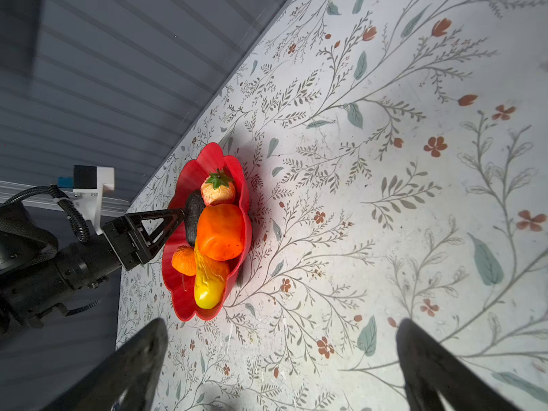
How much distance separates the camera from the spot at pixel 268,107? Report lengths in centimetres. Format: JSON

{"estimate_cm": 36.2}

Next: the spot at pixel 358,164 or the spot at pixel 164,176, which is closer to the camera? Format: JSON

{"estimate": "spot at pixel 358,164"}

How far into the scene is the spot at pixel 126,247, counting from the camera? Report lengths in centimetres. Format: JSON

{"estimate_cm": 31.8}

Need to know the nearer one: the spot at pixel 453,331 or the spot at pixel 358,366. Format: JSON

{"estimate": "spot at pixel 453,331"}

If I'm looking through this camera, how far away is the spot at pixel 465,362? Report lengths in centimetres. Format: JSON

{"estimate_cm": 16.0}

